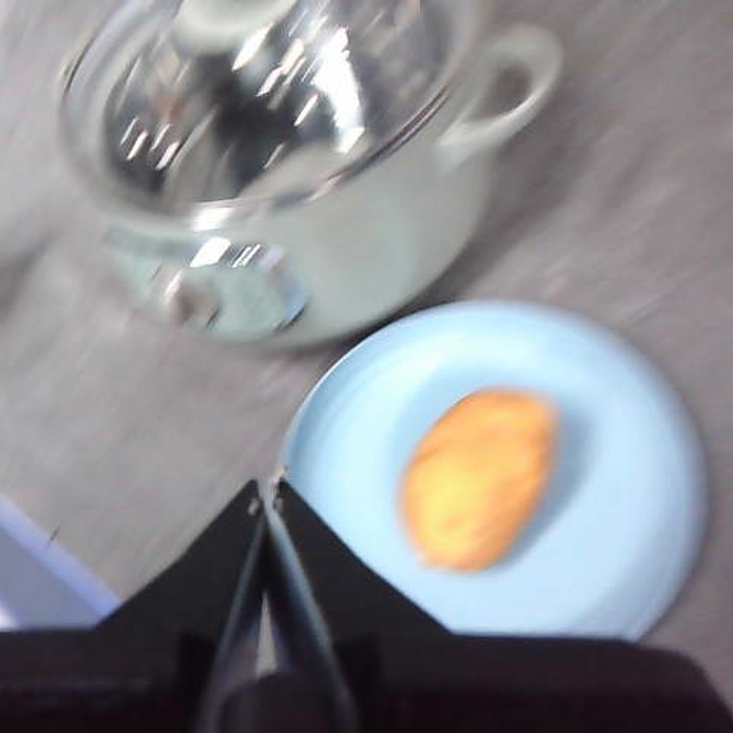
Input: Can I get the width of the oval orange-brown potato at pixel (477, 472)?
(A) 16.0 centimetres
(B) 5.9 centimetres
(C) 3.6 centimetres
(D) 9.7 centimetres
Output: (B)
